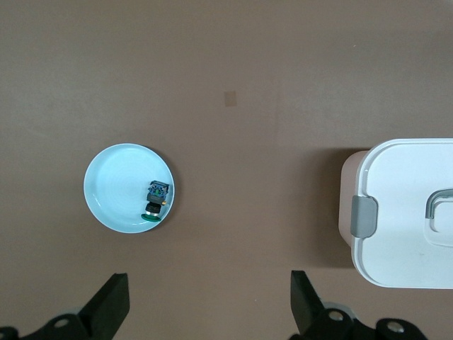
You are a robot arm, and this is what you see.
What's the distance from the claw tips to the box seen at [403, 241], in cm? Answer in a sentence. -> That's about 38.7 cm.
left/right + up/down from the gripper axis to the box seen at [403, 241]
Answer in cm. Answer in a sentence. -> Move 28.3 cm right and 6.8 cm down.
